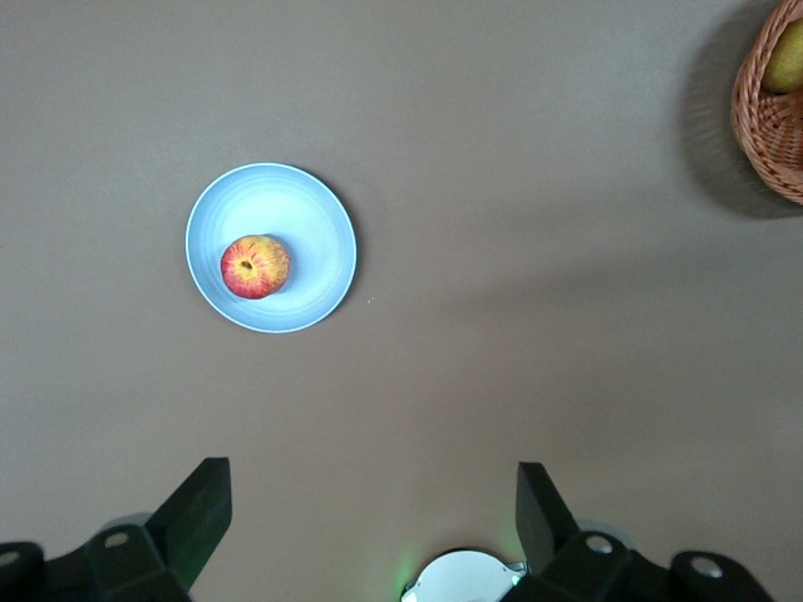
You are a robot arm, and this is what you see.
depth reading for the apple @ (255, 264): 0.529 m
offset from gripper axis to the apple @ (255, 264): left 0.154 m, up 0.076 m
